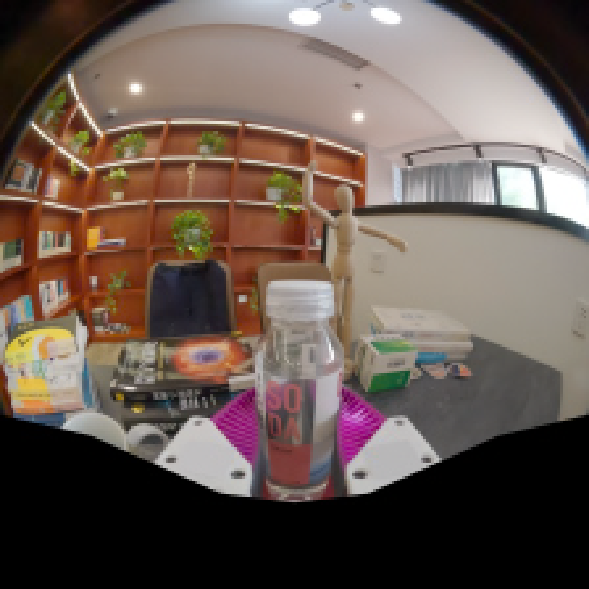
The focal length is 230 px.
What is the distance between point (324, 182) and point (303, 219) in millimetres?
605

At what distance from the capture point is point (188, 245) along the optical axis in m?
1.862

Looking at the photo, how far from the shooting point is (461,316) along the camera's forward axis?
0.635 meters

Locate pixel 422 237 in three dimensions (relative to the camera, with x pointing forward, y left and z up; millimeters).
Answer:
(766, -482, 211)

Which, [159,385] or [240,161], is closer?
[159,385]

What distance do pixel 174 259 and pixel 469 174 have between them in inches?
128.31

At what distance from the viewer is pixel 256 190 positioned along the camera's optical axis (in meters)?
2.207

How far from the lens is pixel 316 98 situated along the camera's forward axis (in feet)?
4.980

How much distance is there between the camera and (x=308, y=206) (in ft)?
1.068

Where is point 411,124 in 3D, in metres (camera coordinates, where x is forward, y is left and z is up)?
(1.662, -1.214, 1.768)

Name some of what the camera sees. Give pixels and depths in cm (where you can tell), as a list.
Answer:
- dark office chair (188, 298): 82.1 cm
- grey tabletop (500, 395)
- pale flat box (419, 332): 42.7 cm
- colourful picture book (43, 369)
- red-and-white label (301, 385): 9.0 cm
- small green-and-white carton (390, 369): 33.6 cm

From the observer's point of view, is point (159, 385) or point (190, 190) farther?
point (190, 190)

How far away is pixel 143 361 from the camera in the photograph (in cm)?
28.7

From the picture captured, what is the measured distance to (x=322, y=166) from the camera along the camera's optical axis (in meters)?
2.439

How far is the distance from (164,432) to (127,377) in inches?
3.86

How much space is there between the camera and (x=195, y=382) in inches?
10.57

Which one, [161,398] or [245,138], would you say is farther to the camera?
[245,138]

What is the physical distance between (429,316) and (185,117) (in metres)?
2.526
